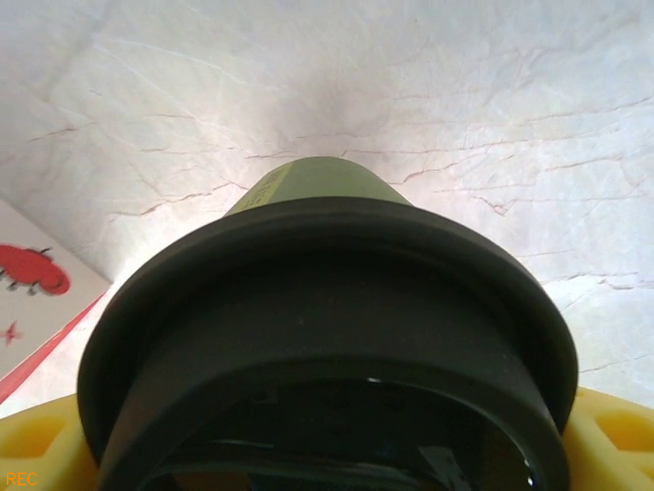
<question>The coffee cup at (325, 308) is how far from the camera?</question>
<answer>5.4 centimetres</answer>
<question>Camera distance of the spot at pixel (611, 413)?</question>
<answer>6.9 centimetres</answer>
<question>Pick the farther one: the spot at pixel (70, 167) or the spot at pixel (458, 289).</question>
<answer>the spot at pixel (70, 167)</answer>
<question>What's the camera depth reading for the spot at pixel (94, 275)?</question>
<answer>22.3 centimetres</answer>
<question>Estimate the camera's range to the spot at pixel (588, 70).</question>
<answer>19.3 centimetres</answer>
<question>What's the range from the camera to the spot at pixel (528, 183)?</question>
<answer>21.1 centimetres</answer>
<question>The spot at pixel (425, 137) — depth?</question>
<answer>20.3 centimetres</answer>
